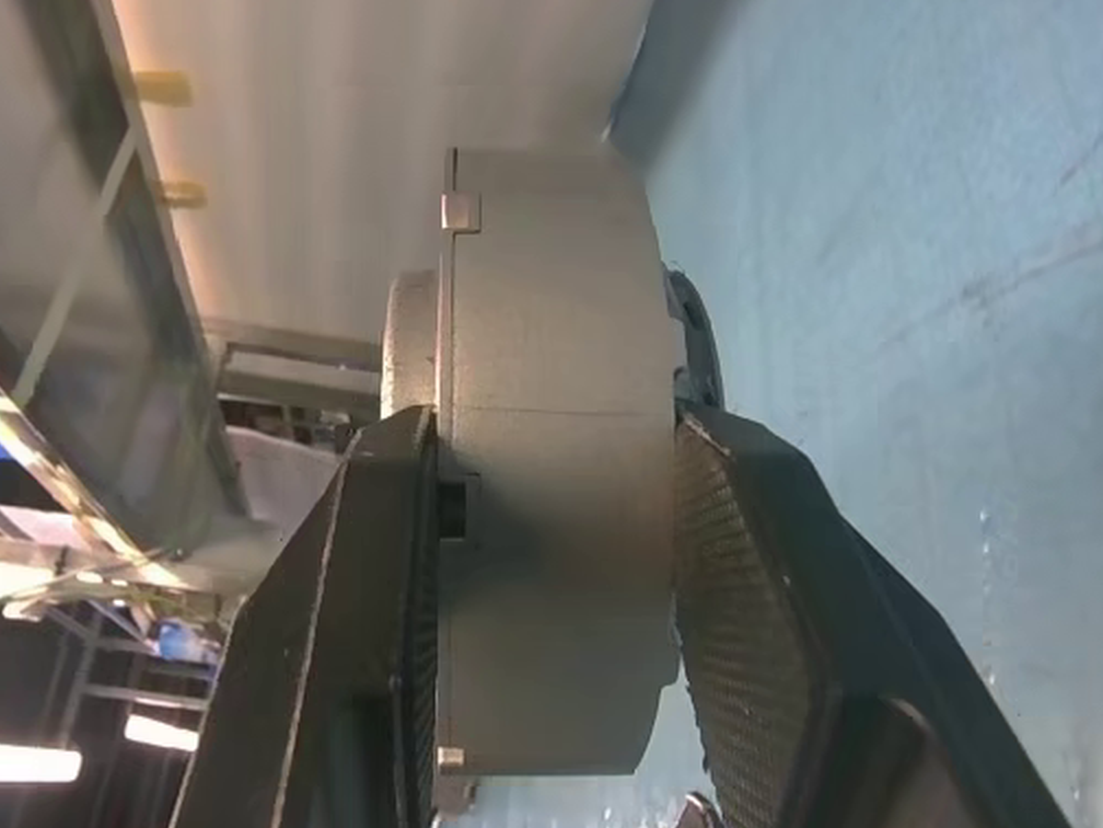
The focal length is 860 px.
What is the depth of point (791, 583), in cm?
6.6
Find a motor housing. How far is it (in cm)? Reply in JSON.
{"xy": [556, 553], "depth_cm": 8.9}
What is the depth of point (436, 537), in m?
0.082
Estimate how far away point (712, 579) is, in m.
0.077
